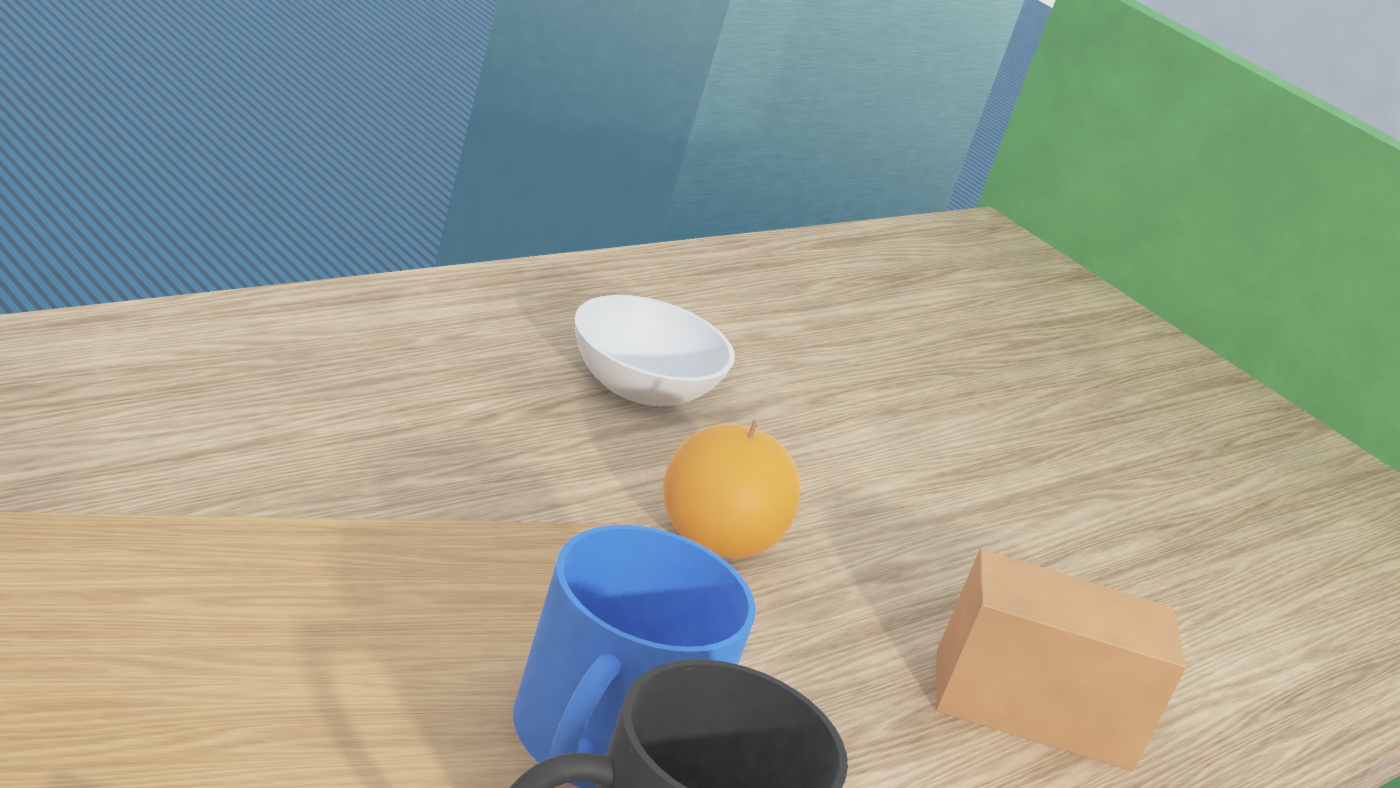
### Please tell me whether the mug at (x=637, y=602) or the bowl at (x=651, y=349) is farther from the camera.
the bowl

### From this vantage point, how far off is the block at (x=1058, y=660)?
88.0 cm

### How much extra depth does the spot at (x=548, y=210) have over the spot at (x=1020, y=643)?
137.6 cm

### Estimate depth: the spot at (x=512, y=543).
92.2 cm

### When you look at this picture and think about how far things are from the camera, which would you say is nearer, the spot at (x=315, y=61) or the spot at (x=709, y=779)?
the spot at (x=709, y=779)

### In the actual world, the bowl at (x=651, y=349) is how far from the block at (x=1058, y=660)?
33.9 cm

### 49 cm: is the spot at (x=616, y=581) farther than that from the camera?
yes

